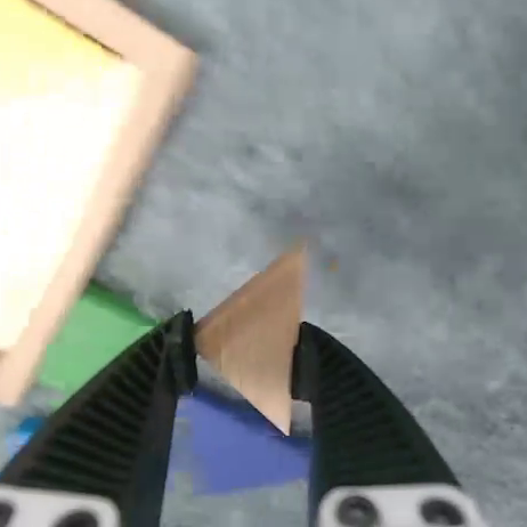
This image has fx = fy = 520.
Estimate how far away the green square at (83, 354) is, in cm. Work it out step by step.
Real size ≈ 3.6 cm
Opposite edges: (56, 388), (128, 298)
Apparent size = √((128 - 56)² + (388 - 298)²) = 115 px
Depth = focal length × real size / apparent size = 520 × 3.6 / 115 = 16.3 cm
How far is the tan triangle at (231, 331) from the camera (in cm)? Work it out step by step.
Real size ≈ 2.4 cm
Opposite edges: (195, 328), (297, 339)
Apparent size = √((297 - 195)² + (339 - 328)²) = 103 px
Depth = focal length × real size / apparent size = 520 × 2.4 / 103 = 12.1 cm
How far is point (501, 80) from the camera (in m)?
0.134
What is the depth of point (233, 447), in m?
0.171
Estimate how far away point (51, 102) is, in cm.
12.9
